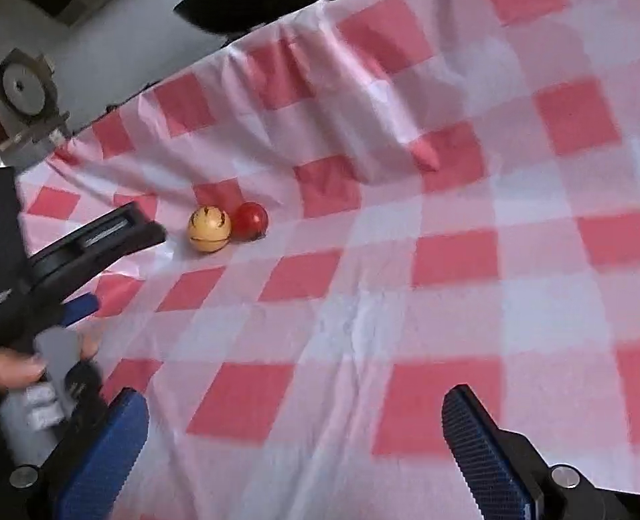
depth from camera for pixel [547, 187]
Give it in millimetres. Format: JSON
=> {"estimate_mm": 267}
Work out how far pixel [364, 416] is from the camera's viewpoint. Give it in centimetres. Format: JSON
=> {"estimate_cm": 18.6}
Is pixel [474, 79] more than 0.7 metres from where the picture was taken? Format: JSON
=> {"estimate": false}
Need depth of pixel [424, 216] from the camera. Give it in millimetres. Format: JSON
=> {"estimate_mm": 310}
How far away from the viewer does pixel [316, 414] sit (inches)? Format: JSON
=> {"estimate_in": 7.8}
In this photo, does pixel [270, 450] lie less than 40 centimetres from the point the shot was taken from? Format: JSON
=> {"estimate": true}
